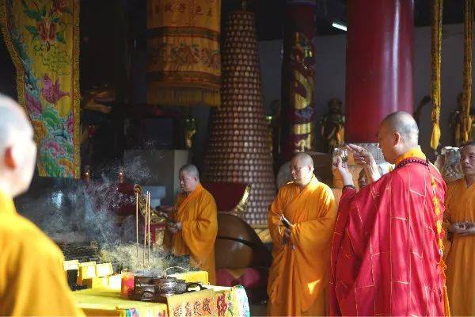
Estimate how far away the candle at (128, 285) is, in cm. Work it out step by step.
Edge pixels: (128, 271), (127, 297)
Real size: about 12.8 cm
Size in pixels = sqrt((128 - 127)^2 + (297 - 271)^2) = 26 px
Focal length: about 780 px
Depth = focal length * real size / size in pixels = 780 * 12.8 / 26 = 384.0 cm
